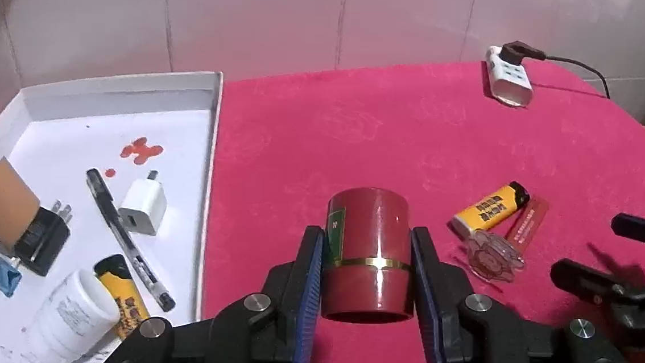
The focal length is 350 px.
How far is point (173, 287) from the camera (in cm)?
18.3
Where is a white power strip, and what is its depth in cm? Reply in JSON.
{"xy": [509, 83], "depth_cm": 41.0}
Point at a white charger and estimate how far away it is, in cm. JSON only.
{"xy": [143, 207], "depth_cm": 19.2}
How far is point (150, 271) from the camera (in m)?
0.179
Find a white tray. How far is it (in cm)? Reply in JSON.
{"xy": [89, 127], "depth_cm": 27.4}
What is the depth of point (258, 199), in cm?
25.2
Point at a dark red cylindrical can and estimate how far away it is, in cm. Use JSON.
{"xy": [367, 271], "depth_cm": 9.7}
